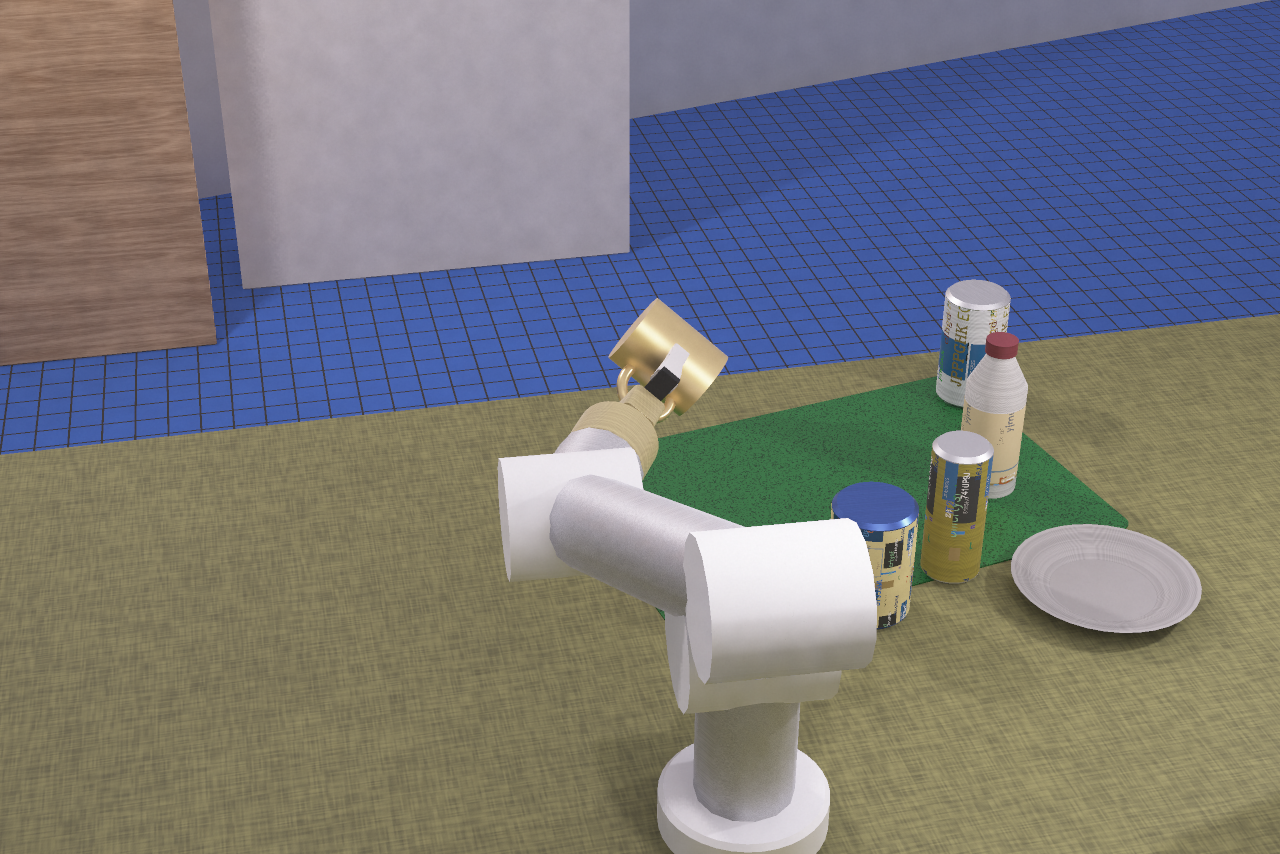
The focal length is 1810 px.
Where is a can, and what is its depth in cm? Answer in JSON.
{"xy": [956, 506], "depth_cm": 157.9}
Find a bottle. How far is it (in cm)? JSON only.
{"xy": [998, 408], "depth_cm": 169.6}
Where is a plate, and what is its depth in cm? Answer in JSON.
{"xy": [1106, 578], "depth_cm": 162.8}
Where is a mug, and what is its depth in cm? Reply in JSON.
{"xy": [655, 347], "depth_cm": 160.2}
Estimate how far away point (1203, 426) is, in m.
1.869
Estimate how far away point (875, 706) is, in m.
1.482
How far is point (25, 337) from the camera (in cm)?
322.6
